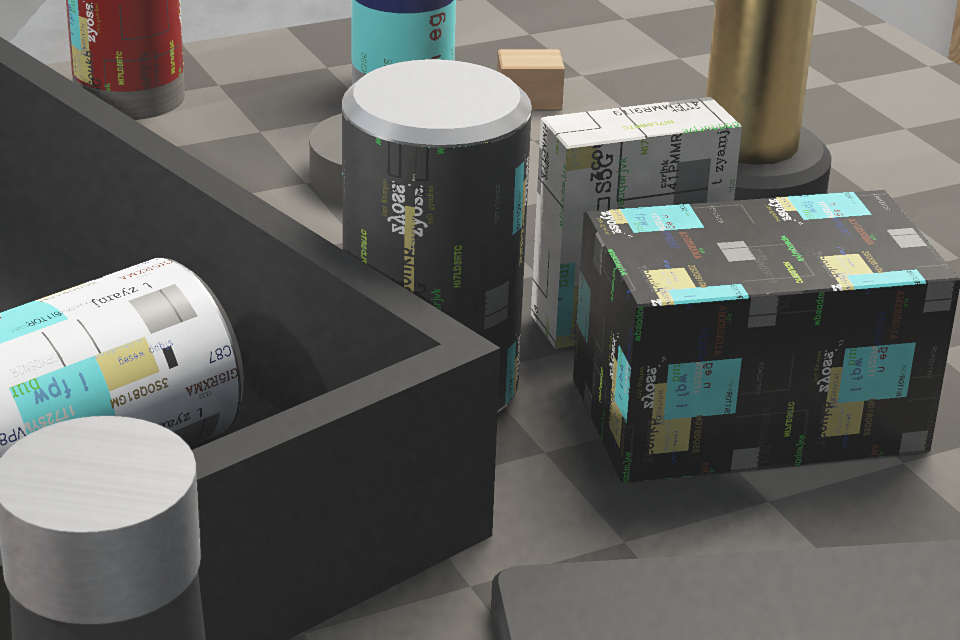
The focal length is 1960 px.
Q1. Estimate how far from the lens the can at pixel <443, 192> is.
A) 0.662 m
B) 0.309 m
A1. A) 0.662 m

Q2. Verify: the box at pixel <760, 333> has smaller depth from the camera than the block at pixel <535, 75>.
A) Yes
B) No
A2. A) Yes

Q3. Which is at a greater distance from the camera, pixel <40, 521> or pixel <774, 259>?
A) pixel <40, 521>
B) pixel <774, 259>
A3. B) pixel <774, 259>

Q4. Compute the depth of pixel <384, 374> in camera coordinates.
A) 0.971 m
B) 1.546 m
C) 0.382 m
D) 0.609 m
A4. D) 0.609 m

